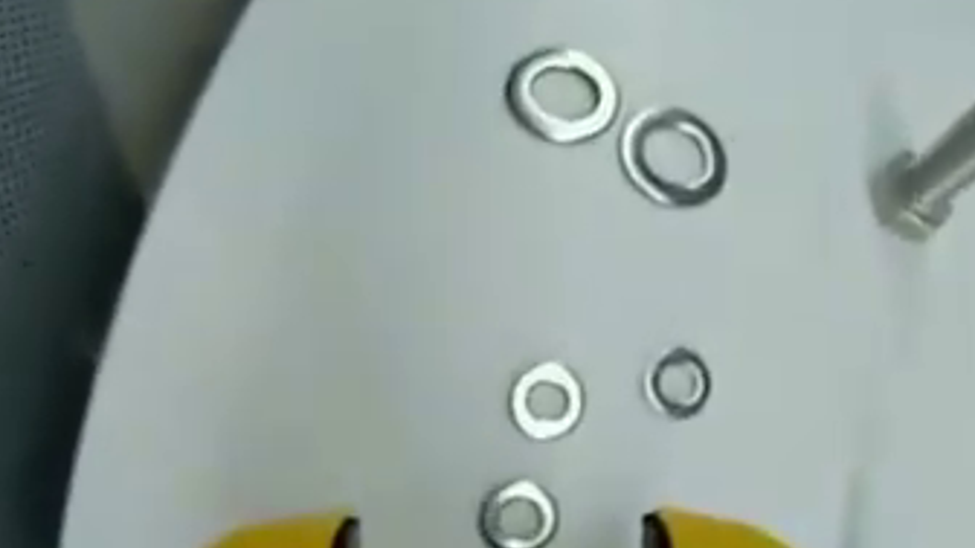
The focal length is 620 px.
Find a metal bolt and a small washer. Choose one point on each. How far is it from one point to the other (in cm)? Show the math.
Metal bolt: at (921, 184), depth: about 16.3 cm
Small washer: at (546, 62), depth: about 19.2 cm
Difference in the image plane: about 12.8 cm
Depth difference = 19.2 - 16.3 = 2.9 cm
Distance = sqrt(difference in the image plane^2 + depth difference^2) = sqrt(12.8^2 + 2.9^2) = 13.1 cm
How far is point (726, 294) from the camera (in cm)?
16.3
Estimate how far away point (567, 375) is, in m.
0.153
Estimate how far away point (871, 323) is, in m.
0.161
